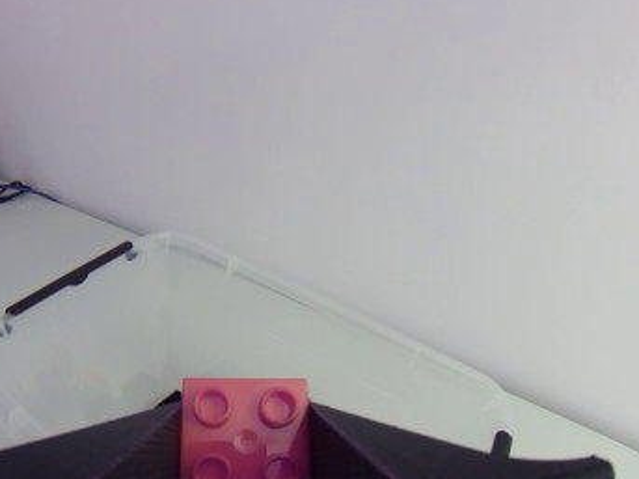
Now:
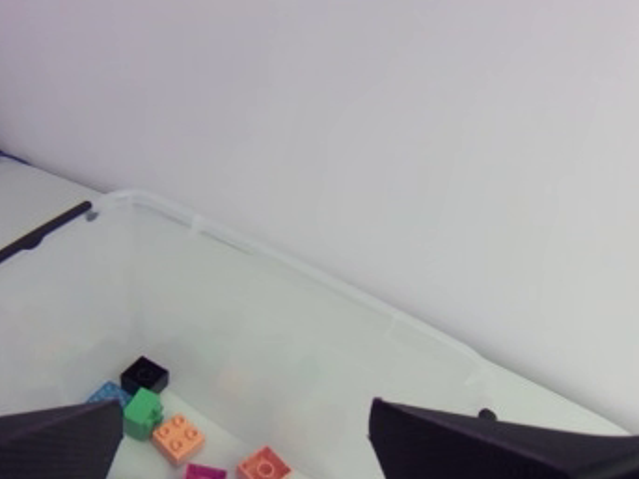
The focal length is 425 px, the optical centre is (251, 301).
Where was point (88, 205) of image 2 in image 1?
[129, 246]
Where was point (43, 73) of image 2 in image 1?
[74, 113]
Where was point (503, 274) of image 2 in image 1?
[519, 308]
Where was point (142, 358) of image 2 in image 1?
[177, 392]
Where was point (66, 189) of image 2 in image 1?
[97, 227]
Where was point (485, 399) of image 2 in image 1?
[500, 424]
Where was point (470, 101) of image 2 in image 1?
[484, 142]
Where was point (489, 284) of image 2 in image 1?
[505, 317]
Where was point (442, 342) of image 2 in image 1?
[460, 372]
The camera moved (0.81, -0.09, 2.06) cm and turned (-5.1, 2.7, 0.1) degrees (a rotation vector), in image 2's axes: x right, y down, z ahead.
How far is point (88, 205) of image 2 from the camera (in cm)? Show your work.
In image 1: (129, 246)
Lens distortion: too large to triangulate
Estimated depth ≈ 26.8 cm
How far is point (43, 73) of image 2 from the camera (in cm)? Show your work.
In image 1: (74, 113)
Lens distortion: too large to triangulate
Estimated depth ≈ 54.7 cm
